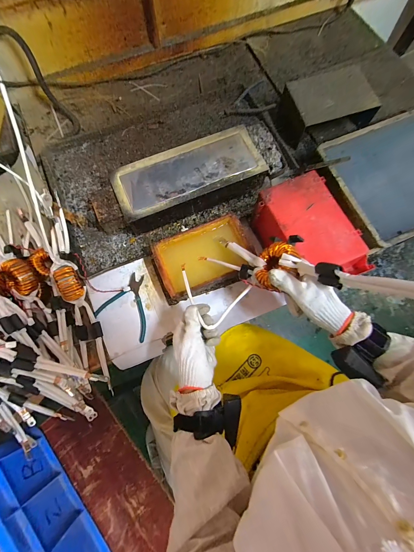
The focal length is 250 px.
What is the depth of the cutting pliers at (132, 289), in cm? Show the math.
Opposite edges: (141, 275), (141, 343)
Physical span across the view ≈ 15.1 cm
Apparent span = 343 - 275 = 68 px
Distance = focal length × physical span / apparent span = 250 × 15.1 / 68 = 55.5 cm
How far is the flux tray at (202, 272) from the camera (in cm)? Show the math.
Opposite edges: (157, 275), (252, 238)
Physical span across the view ≈ 22.6 cm
Apparent span = √((252 - 157)² + (275 - 238)²) = 102 px
Distance = focal length × physical span / apparent span = 250 × 22.6 / 102 = 55.4 cm
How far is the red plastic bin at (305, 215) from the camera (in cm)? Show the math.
Opposite edges: (289, 179), (353, 274)
Physical span across the view ≈ 24.6 cm
Apparent span = √((353 - 289)² + (274 - 179)²) = 115 px
Distance = focal length × physical span / apparent span = 250 × 24.6 / 115 = 53.5 cm
